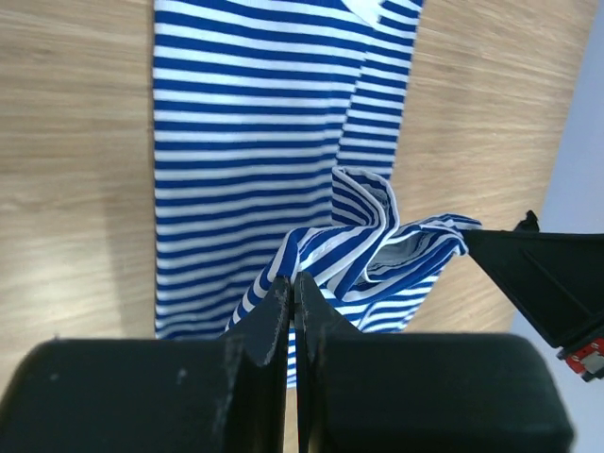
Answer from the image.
farther from camera: the surface at (303,226) or the surface at (188,175)? Tell me briefly.
=> The surface at (303,226), I'd say.
farther from camera: the surface at (129,60) or the surface at (449,58)? Tell me briefly.
=> The surface at (449,58), I'd say.
farther from camera: the surface at (547,32) or the surface at (17,120)? Tell me briefly.
=> The surface at (547,32), I'd say.
Does the gap between the lens and the surface at (375,268) exceed 0.07 m?
=> yep
